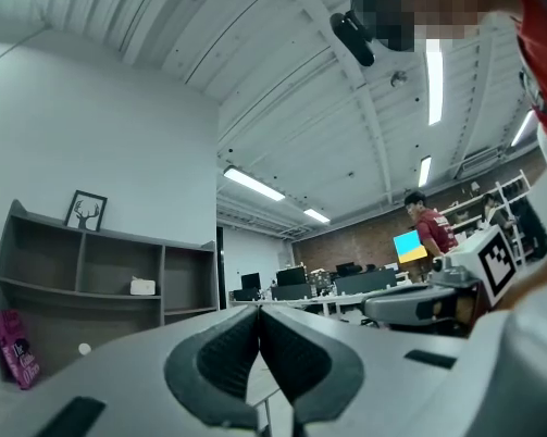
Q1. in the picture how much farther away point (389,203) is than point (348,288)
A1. Around 7.6 feet

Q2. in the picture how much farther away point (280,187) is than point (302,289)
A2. Around 2.6 feet

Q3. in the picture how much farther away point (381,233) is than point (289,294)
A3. Around 5.7 feet

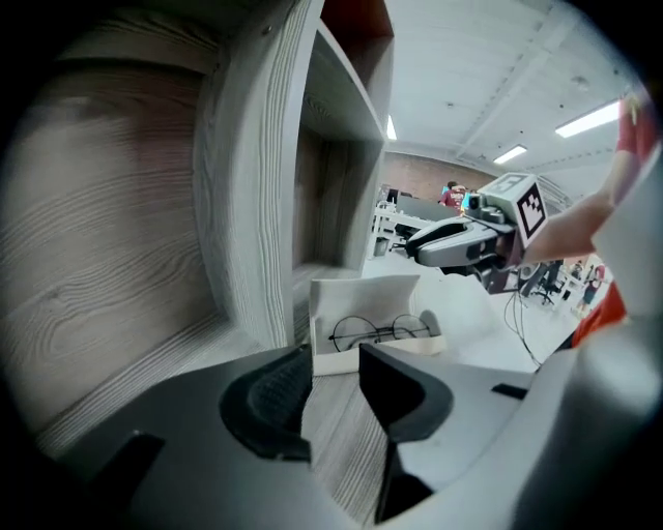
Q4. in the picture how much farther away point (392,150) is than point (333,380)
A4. Around 12.5 feet

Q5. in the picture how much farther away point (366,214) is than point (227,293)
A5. Around 0.5 feet

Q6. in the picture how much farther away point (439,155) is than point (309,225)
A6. Around 10.0 feet

